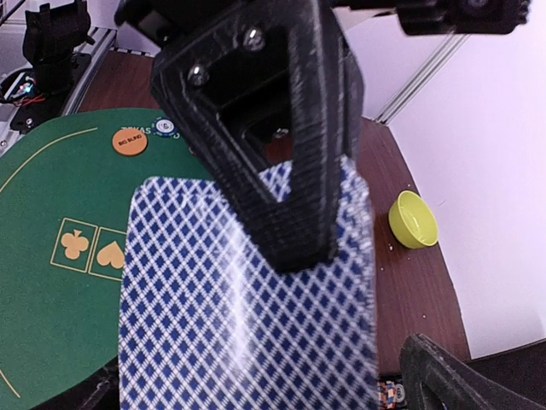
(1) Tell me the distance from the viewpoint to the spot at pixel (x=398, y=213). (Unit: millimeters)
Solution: 466 mm
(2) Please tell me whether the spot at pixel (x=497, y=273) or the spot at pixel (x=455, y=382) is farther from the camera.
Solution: The spot at pixel (x=497, y=273)
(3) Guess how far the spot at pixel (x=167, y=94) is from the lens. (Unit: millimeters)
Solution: 86 mm
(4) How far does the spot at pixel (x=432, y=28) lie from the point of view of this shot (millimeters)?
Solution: 88 mm
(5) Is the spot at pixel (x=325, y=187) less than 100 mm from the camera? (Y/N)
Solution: Y
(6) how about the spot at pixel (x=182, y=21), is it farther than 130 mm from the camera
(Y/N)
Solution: N
